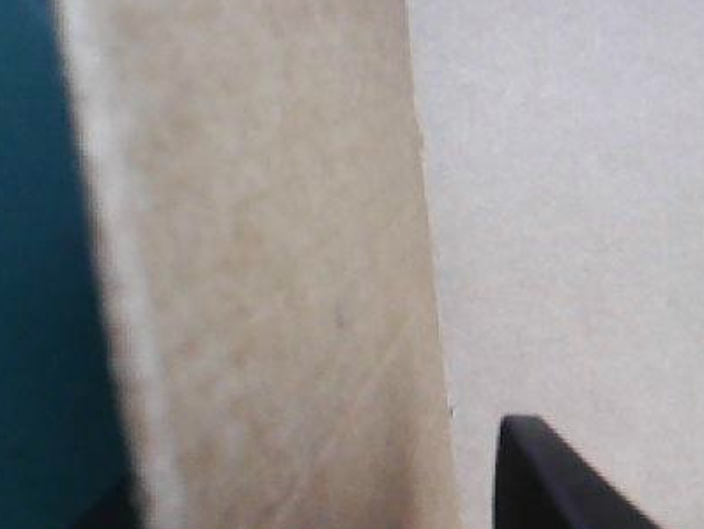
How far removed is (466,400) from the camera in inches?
7.11

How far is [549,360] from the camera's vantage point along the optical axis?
18.0cm

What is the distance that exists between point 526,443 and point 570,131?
8.1 cm

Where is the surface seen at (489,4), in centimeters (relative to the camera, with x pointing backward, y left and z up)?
(-16.1, -2.5, 4.8)

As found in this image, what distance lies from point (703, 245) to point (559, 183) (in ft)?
0.108

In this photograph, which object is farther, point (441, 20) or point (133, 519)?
point (441, 20)

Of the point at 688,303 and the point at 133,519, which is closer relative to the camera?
the point at 133,519

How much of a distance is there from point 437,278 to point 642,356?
0.153 feet

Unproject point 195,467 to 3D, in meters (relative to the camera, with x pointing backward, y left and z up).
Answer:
(-0.069, 0.012, -0.016)

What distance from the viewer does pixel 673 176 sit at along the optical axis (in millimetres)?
173

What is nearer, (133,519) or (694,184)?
(133,519)

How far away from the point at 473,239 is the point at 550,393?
37mm

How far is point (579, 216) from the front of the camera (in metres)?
0.173

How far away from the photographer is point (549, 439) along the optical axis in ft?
0.354

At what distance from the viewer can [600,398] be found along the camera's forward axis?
0.601 ft

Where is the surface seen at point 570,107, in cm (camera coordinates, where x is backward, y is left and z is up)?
(-16.7, -4.2, 3.0)

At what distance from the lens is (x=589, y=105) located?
0.168 m

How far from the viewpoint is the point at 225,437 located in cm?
7.4

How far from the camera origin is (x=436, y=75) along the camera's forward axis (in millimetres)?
163
